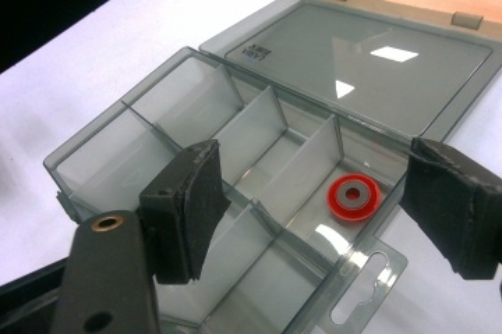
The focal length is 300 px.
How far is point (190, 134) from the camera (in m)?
0.216
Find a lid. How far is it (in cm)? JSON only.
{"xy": [396, 63], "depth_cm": 22.8}
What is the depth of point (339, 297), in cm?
11.5
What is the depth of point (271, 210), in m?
0.157
